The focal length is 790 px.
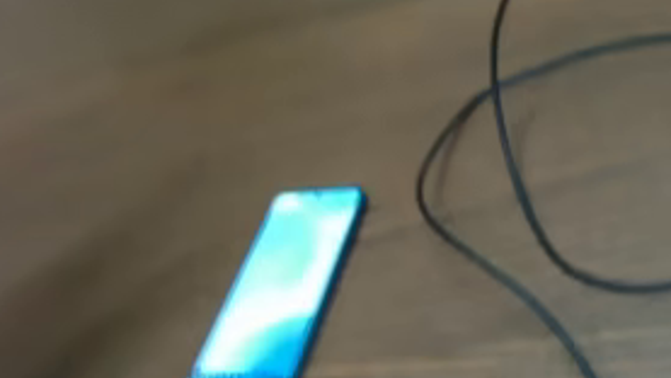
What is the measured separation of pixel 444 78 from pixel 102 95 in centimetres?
38.8

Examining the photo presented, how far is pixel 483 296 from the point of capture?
1.470 feet

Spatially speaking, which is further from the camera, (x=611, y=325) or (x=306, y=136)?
(x=306, y=136)

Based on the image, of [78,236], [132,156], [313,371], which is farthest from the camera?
[132,156]

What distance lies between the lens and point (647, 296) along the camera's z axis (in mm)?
395

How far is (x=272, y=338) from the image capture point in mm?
494

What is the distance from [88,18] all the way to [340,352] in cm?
49.9

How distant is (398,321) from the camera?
46.6 centimetres

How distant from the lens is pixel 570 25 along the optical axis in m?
0.57

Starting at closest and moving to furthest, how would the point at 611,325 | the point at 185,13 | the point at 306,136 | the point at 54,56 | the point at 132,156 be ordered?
the point at 611,325
the point at 306,136
the point at 132,156
the point at 185,13
the point at 54,56

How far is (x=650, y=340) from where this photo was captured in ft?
1.24

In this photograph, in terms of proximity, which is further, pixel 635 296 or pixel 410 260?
pixel 410 260

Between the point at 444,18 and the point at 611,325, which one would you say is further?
the point at 444,18

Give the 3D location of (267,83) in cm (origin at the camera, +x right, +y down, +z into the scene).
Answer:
(-5.6, -9.3, 71.5)

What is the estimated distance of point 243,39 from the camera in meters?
0.79

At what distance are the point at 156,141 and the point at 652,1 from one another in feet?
1.43

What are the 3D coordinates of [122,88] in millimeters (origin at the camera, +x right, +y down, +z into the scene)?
(-204, -100, 830)

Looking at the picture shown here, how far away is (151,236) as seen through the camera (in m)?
0.64

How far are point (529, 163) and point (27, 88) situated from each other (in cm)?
61.8

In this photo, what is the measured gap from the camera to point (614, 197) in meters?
0.45

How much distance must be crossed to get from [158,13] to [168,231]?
0.861 feet

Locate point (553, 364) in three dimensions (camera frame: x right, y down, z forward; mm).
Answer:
(113, 92, 398)

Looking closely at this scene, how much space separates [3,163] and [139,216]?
23.7 centimetres
